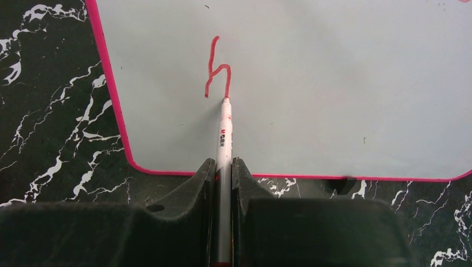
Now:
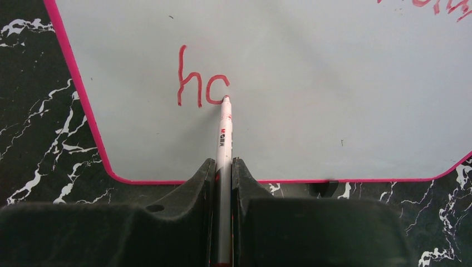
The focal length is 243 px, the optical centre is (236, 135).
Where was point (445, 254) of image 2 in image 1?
[458, 255]
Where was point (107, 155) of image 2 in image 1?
[129, 144]
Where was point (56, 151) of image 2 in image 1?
[77, 138]
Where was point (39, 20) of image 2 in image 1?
[60, 6]
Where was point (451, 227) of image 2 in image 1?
[465, 228]
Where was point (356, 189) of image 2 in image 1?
[371, 187]
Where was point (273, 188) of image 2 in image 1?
[289, 183]
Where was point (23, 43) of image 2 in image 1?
[44, 29]
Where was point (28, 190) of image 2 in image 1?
[50, 176]
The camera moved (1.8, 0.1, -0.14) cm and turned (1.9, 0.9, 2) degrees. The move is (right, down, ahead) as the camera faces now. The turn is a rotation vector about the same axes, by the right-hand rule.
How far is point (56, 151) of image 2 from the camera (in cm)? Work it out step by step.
Same point in image 1: (77, 138)
Lens distortion: small
With the camera's turn undone = (77, 138) rotated by (-1.9, -0.9, -2) degrees = (72, 152)
Shift in x = 72 - 56 = 16 px
Pixels from centre = 72 - 236 = -164 px
Depth = (focal length * move right - pixels from centre * move ahead) / shift = (243 * 1.8 - (-164) * (-0.14)) / 16 = (437.4 - 22.96) / 16 = 414.44 / 16 = 25.9 cm
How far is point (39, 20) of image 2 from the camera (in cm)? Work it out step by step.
Same point in image 1: (60, 6)
Lens distortion: small
With the camera's turn undone = (60, 6) rotated by (-1.9, -0.9, -2) degrees = (53, 21)
Shift in x = 53 - 39 = 14 px
Pixels from centre = 53 - 236 = -183 px
Depth = (focal length * move right - pixels from centre * move ahead) / shift = (243 * 1.8 - (-183) * (-0.14)) / 14 = (437.4 - 25.62) / 14 = 411.78 / 14 = 29.4 cm
